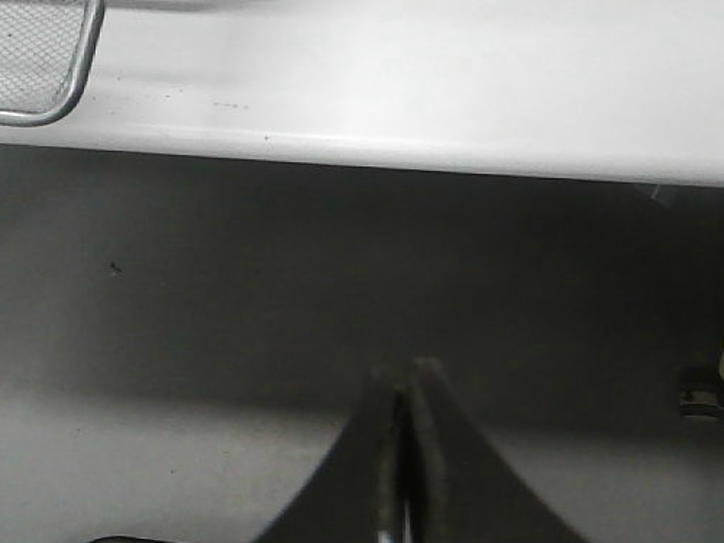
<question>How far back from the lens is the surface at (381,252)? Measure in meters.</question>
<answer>1.153 m.</answer>
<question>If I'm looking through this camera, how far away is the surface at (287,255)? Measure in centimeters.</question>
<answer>116.8 cm.</answer>
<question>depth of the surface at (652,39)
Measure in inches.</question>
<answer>15.9 in.</answer>
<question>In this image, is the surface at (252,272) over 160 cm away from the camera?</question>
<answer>Nope.</answer>
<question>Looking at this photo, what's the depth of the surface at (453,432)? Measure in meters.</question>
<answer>0.089 m.</answer>
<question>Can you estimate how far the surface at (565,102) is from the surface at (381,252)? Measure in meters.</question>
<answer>0.764 m.</answer>
